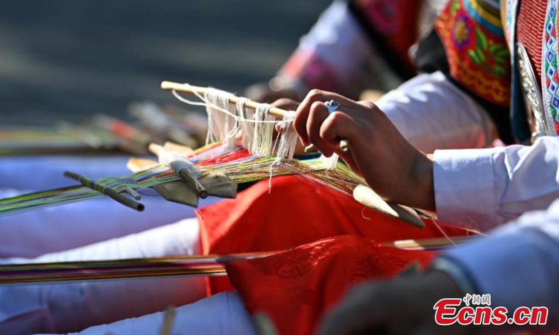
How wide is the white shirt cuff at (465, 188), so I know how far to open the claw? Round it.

I'd estimate 0.1 m.

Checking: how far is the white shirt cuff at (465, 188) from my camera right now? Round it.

Depth: 1.5 m.

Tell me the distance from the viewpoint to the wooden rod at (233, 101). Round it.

It's roughly 1.7 m from the lens.

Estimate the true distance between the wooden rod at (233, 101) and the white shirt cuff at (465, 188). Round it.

Roughly 0.3 m in a straight line.

